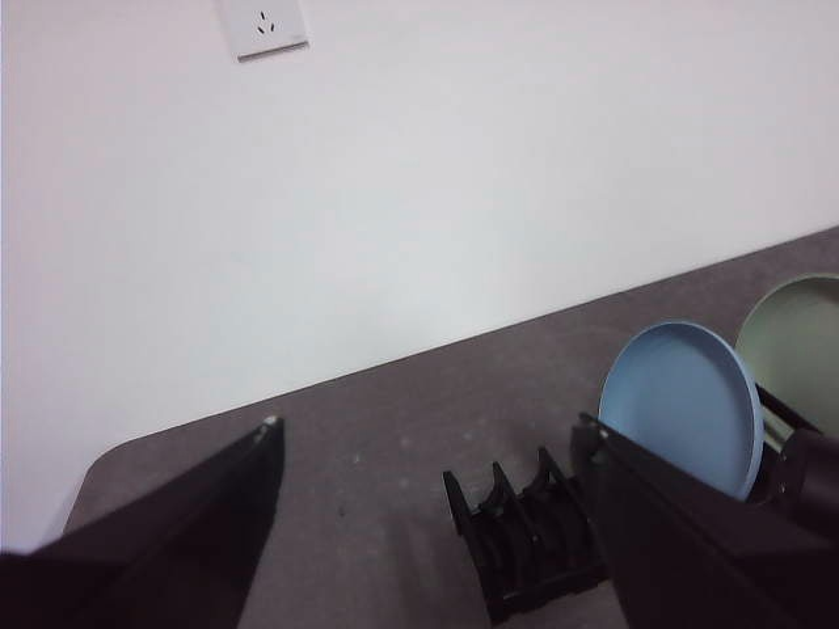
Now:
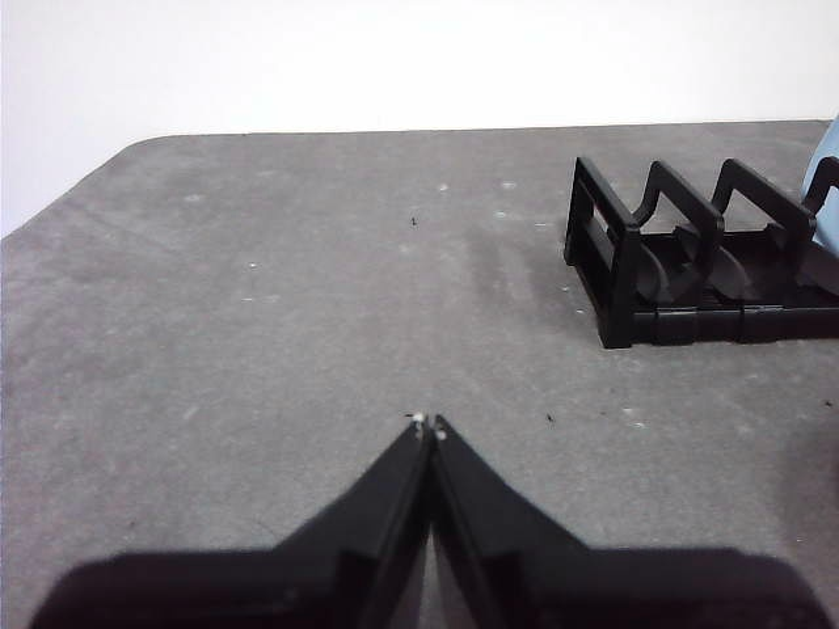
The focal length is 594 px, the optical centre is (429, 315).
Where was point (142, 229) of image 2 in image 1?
hidden
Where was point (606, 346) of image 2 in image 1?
[493, 624]
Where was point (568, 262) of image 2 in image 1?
[458, 533]
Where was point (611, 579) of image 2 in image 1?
on the gripper
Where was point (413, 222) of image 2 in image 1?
[341, 512]
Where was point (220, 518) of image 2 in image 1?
out of view
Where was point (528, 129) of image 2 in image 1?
[411, 357]
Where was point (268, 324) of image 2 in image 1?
out of view
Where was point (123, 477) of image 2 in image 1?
out of view
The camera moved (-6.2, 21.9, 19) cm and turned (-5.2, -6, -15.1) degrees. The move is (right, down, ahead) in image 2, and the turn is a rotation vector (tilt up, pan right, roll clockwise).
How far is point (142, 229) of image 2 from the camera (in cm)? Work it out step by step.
Same point in image 1: hidden, so can't triangulate
Depth ~ 50.3 cm
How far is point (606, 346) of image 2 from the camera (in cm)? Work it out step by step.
Same point in image 1: (493, 624)
Lens distortion: small
With the camera's turn undone = (493, 624) rotated by (5.2, 6, 15.1) degrees = (478, 575)
Disparity in y = 575 - 346 = 229 px
Pixels from centre = 575 - 315 = 260 px
Depth = (focal length * move down - pixels from centre * move ahead) / disparity = (594 * 21.9 - 260 * 19) / 229 = (13008.6 - 4940) / 229 = 8068.6 / 229 = 35.2 cm
